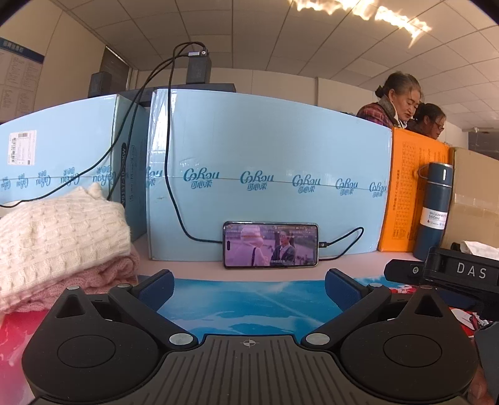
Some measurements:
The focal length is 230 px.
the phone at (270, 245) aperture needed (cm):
7.3
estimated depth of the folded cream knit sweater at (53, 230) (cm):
18.6
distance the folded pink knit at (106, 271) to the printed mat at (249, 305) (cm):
16.9
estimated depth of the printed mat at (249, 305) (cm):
26.0
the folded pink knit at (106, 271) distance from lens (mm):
213
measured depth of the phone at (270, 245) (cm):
37.0
